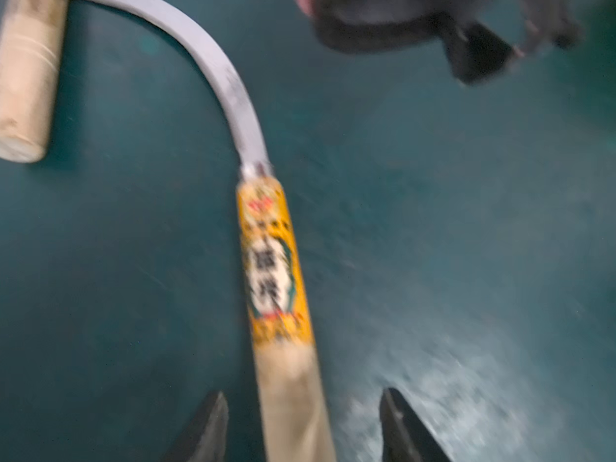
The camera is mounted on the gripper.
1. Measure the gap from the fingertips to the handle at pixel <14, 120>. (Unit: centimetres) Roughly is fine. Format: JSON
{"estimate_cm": 16}
